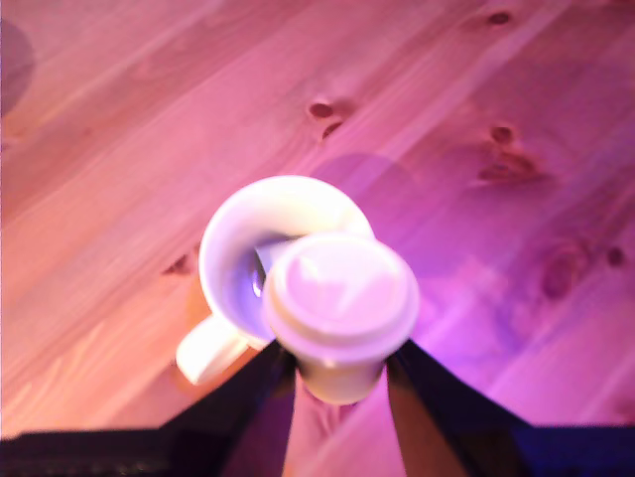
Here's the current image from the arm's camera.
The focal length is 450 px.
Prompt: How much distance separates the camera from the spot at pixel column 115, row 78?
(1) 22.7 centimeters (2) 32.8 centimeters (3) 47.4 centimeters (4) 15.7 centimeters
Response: (2) 32.8 centimeters

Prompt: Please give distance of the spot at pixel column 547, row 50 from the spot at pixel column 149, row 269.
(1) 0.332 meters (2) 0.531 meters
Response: (1) 0.332 meters

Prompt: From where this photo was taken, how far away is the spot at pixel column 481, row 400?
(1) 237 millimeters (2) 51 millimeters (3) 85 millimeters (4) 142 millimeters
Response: (3) 85 millimeters

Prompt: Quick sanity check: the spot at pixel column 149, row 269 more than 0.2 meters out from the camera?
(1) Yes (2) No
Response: (1) Yes

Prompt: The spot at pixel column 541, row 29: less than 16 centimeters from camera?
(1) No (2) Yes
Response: (1) No

